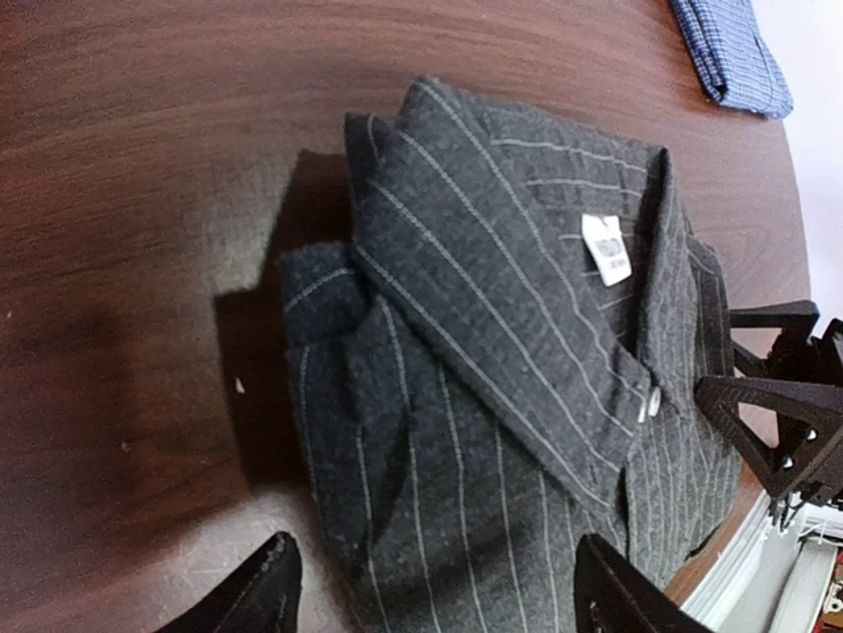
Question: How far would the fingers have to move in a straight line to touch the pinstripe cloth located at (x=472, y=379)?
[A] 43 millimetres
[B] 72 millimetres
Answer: A

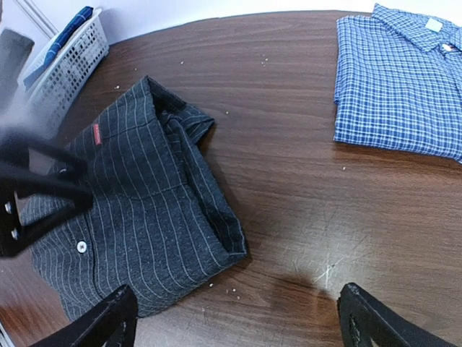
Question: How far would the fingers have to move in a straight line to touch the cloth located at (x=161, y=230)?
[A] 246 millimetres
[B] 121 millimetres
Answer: B

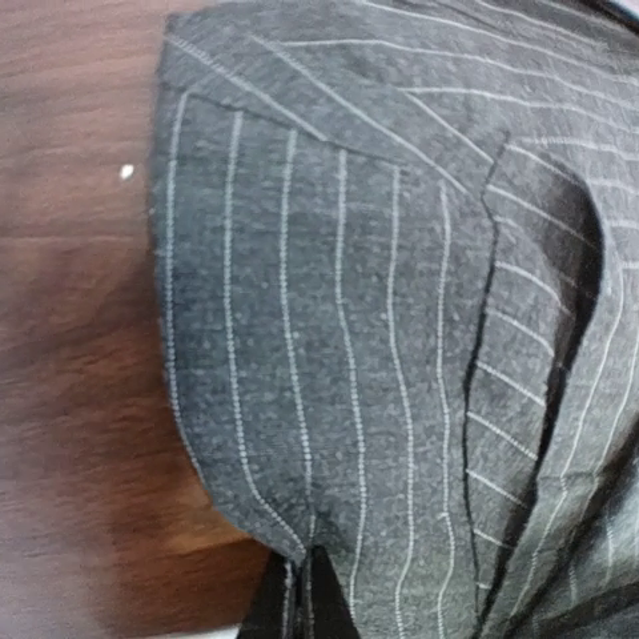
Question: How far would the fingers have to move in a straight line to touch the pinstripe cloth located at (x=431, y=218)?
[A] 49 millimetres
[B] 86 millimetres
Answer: B

